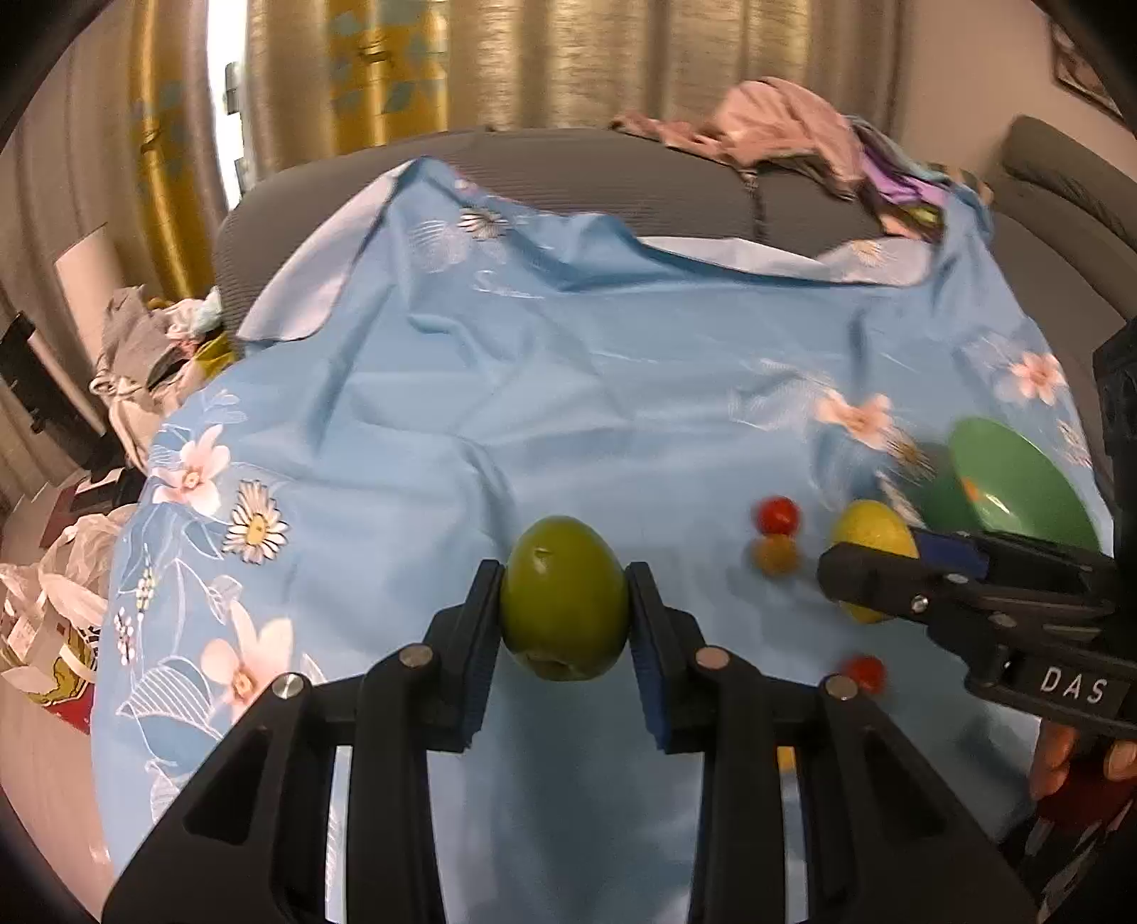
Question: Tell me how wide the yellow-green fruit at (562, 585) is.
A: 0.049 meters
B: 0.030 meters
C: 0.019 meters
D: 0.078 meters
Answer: B: 0.030 meters

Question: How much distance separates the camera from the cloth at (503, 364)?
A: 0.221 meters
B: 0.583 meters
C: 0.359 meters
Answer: C: 0.359 meters

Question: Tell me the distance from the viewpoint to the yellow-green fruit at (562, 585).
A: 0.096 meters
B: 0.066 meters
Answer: A: 0.096 meters

